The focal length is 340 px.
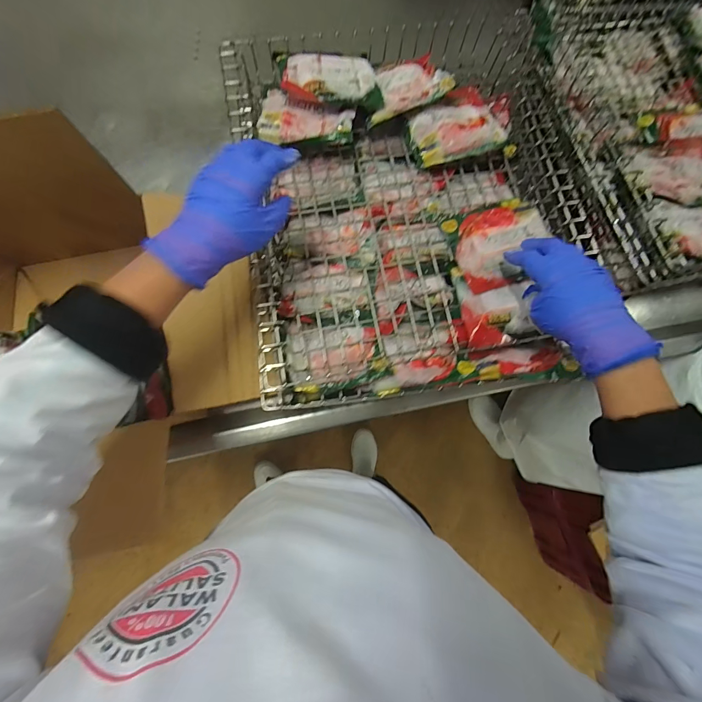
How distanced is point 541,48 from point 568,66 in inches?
2.13

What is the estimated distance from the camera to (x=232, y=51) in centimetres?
48.8

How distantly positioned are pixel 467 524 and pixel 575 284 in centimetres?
119.1

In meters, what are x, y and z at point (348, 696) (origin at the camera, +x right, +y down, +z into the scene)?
(-0.001, 0.151, 0.148)

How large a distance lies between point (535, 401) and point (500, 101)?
2.414 feet

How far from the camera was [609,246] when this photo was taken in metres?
0.530

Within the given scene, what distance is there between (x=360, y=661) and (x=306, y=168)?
0.558 metres

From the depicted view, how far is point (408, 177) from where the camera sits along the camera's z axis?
51.3 centimetres

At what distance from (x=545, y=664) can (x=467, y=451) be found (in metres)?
1.168

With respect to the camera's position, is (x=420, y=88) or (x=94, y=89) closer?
(x=420, y=88)

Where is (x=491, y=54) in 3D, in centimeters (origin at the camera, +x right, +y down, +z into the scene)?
(22.6, -47.5, 54.0)

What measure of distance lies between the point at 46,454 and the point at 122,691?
159 millimetres

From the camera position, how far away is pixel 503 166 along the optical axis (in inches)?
21.27

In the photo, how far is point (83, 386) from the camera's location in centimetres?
25.0

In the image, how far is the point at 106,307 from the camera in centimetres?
27.1

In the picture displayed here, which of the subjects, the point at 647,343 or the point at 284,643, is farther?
the point at 647,343

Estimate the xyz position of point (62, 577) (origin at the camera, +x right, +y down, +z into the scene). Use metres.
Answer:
(-0.185, 0.145, 0.217)

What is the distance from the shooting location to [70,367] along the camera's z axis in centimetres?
24.4

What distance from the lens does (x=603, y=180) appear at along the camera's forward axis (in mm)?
509

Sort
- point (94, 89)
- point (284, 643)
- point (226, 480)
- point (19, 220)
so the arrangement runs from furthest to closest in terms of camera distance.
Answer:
1. point (226, 480)
2. point (94, 89)
3. point (19, 220)
4. point (284, 643)

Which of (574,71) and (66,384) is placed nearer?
(66,384)

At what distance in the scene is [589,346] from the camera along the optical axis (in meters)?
0.319

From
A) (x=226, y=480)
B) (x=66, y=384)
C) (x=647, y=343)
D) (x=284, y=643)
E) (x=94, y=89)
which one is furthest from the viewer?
(x=226, y=480)
